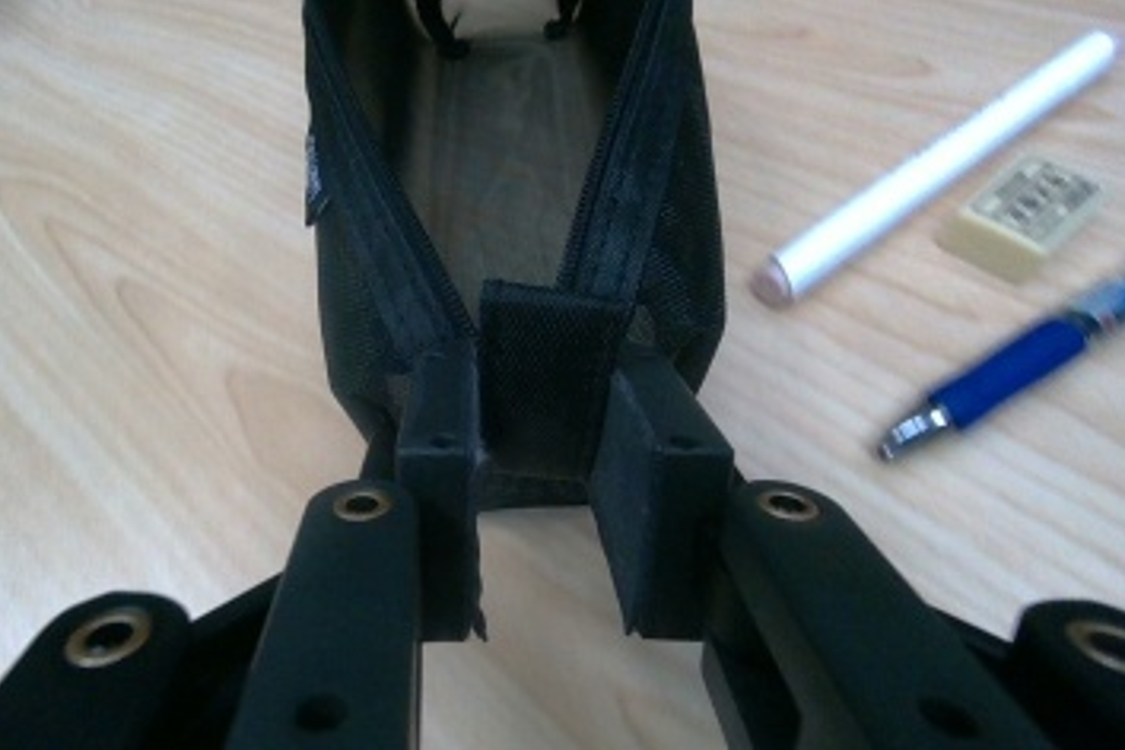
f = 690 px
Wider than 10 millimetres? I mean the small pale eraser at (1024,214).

yes

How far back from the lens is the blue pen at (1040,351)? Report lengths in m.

0.153 metres

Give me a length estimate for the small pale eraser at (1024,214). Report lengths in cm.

3.4 centimetres

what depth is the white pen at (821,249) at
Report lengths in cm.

17.6 centimetres

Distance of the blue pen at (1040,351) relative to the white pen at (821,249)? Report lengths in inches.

2.0 inches

